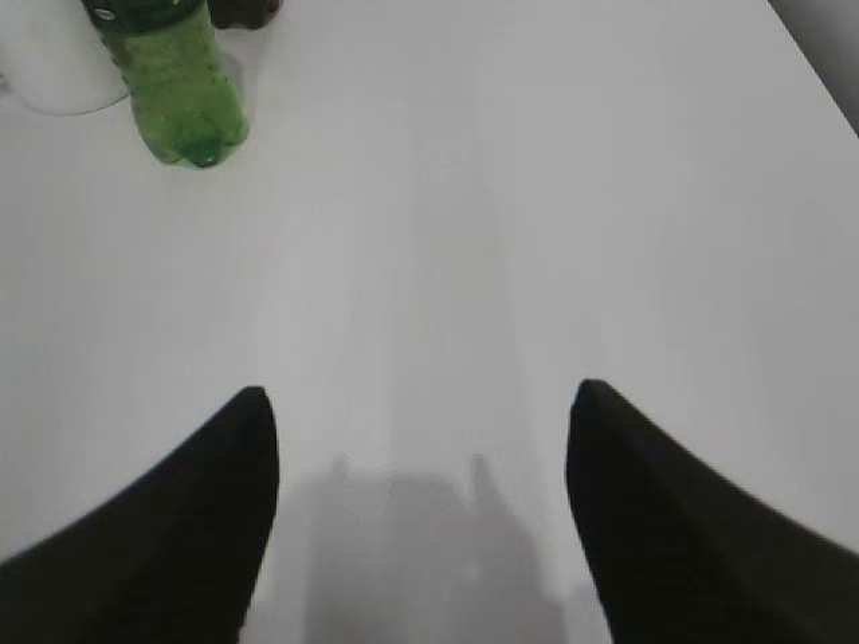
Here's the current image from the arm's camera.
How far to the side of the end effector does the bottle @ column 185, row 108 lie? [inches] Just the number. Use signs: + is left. +4.9
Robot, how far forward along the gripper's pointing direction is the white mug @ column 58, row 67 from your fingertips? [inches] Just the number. 12.9
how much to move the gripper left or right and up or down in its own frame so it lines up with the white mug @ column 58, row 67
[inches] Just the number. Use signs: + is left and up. +8.4, +1.3
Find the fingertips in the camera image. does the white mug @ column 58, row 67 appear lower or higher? higher
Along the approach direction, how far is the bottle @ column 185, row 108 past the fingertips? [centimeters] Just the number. 27.5
